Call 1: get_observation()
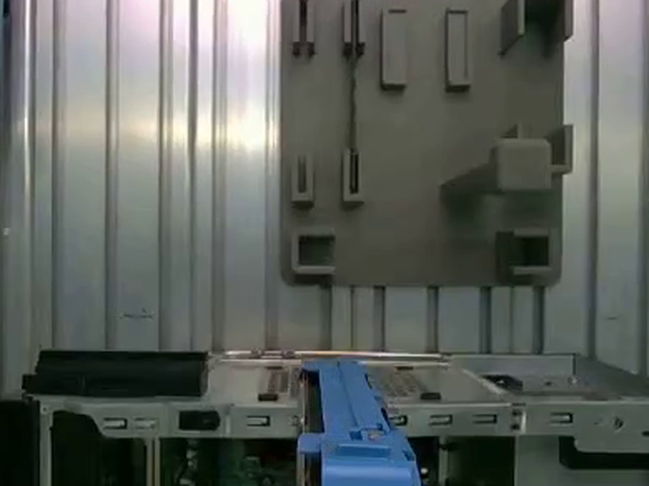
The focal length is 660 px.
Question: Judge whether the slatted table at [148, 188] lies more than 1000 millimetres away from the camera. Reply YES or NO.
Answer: NO

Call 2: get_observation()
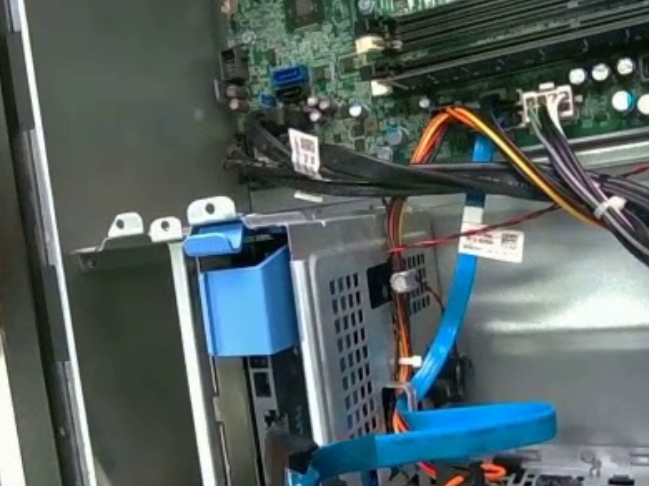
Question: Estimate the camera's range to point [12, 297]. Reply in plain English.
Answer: The distance from the camera to point [12, 297] comes out to 214 millimetres.

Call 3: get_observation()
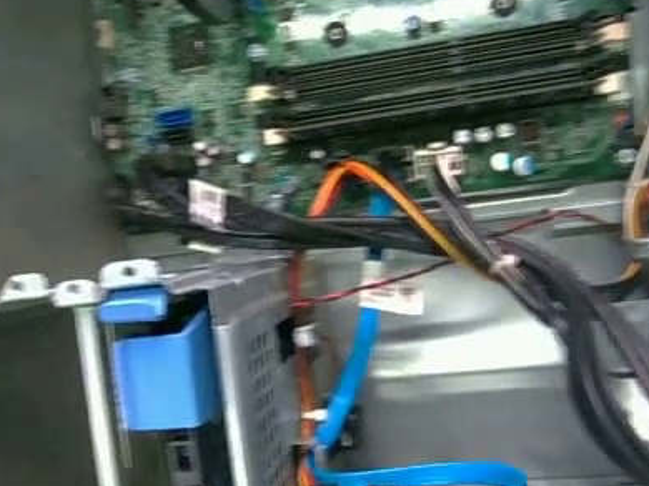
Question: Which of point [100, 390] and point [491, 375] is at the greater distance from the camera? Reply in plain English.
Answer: Looking at point [100, 390] and point [491, 375], the one further back is point [491, 375].

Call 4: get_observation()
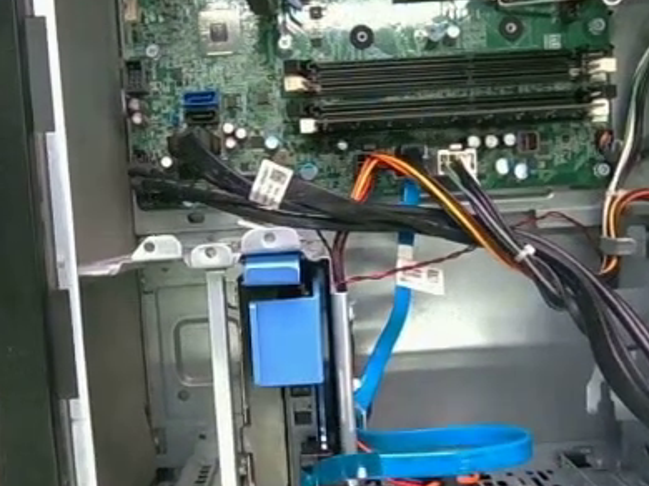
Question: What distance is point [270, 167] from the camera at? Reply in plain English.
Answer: The photo places point [270, 167] at a depth of 261 millimetres.

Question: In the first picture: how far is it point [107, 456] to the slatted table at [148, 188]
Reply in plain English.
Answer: The distance from point [107, 456] to the slatted table at [148, 188] is 196 millimetres.

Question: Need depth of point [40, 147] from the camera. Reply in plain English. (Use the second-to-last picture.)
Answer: From the lens, point [40, 147] is about 270 millimetres away.

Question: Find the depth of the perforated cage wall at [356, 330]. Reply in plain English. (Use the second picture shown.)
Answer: The estimated depth of the perforated cage wall at [356, 330] from the camera is 232 millimetres.

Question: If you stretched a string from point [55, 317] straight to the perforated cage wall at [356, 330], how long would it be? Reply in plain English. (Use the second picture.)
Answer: Measured point to point, point [55, 317] and the perforated cage wall at [356, 330] are 101 millimetres apart.

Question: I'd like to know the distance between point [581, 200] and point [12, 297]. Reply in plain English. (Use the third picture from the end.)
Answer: The 3D distance between point [581, 200] and point [12, 297] comes to 195 millimetres.

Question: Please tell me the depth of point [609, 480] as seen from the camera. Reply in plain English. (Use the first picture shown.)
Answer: Along the camera's viewing axis, point [609, 480] is 336 millimetres out.

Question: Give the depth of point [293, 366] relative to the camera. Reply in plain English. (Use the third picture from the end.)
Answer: The camera sees point [293, 366] at a depth of 202 millimetres.

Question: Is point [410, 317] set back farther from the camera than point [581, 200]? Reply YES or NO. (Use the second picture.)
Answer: YES

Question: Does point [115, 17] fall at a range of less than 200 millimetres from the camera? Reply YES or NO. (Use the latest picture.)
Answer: NO

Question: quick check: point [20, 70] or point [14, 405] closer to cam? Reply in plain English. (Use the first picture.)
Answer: Of point [20, 70] and point [14, 405], the one in front from the camera's view is point [14, 405].

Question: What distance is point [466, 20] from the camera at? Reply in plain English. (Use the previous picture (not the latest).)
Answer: From where the picture was taken, point [466, 20] is about 295 millimetres away.

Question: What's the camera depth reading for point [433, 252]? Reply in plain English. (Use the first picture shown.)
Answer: The range from the camera to point [433, 252] is 489 millimetres.

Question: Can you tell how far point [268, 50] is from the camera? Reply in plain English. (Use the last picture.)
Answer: The range from the camera to point [268, 50] is 333 millimetres.

